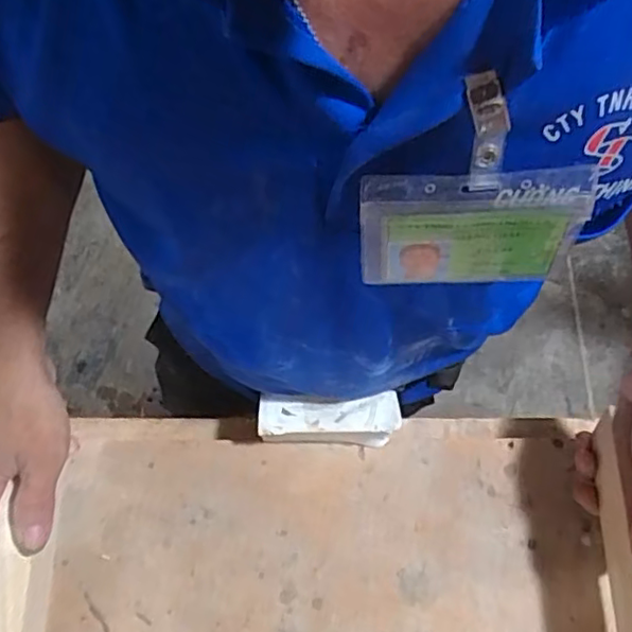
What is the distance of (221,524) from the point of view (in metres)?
0.573

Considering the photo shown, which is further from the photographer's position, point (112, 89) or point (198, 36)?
point (112, 89)

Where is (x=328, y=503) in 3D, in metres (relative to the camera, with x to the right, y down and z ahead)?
(0.011, 0.168, 0.581)

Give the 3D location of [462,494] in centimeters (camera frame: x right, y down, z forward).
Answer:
(13.2, 16.1, 58.2)

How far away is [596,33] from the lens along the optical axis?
233 mm

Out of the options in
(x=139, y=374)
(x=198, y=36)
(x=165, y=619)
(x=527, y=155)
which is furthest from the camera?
(x=139, y=374)

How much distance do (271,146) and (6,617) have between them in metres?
0.392

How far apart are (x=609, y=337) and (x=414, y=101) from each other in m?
1.477

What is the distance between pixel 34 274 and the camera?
0.478 metres

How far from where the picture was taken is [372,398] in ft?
1.840

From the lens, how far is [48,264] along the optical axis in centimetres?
49.0

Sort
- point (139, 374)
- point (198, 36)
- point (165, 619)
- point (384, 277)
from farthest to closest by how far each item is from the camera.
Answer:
point (139, 374) > point (165, 619) > point (384, 277) > point (198, 36)

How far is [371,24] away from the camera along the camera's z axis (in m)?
0.238

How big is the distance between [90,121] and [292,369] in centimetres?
24.0

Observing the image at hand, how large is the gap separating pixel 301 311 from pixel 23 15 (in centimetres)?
21.3

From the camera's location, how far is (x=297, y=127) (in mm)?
260

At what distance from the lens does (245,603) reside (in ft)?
1.807

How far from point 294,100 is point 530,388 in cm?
136.6

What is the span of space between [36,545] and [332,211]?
1.117ft

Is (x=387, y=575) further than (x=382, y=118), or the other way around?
(x=387, y=575)

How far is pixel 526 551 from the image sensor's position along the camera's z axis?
567 millimetres

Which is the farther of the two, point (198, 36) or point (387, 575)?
point (387, 575)

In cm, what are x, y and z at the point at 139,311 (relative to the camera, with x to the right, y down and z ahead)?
(-42.6, -1.2, 156.2)
